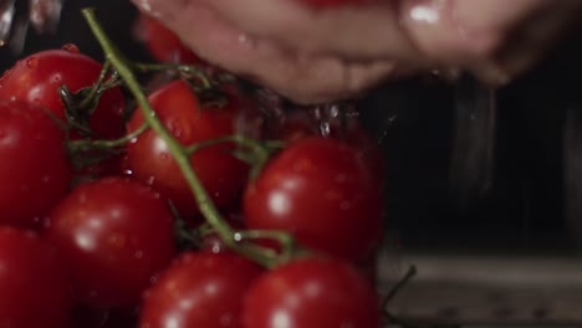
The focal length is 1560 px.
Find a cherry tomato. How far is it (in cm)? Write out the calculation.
Location: (318, 198)
Edges: (259, 175), (381, 221)
Size in pixels = sqrt((381 - 259)^2 + (221 - 175)^2) = 130 px
Actual size ≈ 3.0 cm
Depth = focal length * actual size / size in pixels = 1560 * 3.0 / 130 = 36.0 cm
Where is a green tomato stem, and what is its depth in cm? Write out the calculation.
Location: (174, 147)
Edges: (82, 10), (266, 266)
Size in pixels = sqrt((266 - 82)^2 + (266 - 10)^2) = 315 px
Actual size ≈ 7.4 cm
Depth = focal length * actual size / size in pixels = 1560 * 7.4 / 315 = 36.6 cm
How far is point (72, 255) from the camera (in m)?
0.36
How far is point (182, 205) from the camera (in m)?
0.38
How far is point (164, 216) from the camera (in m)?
0.37
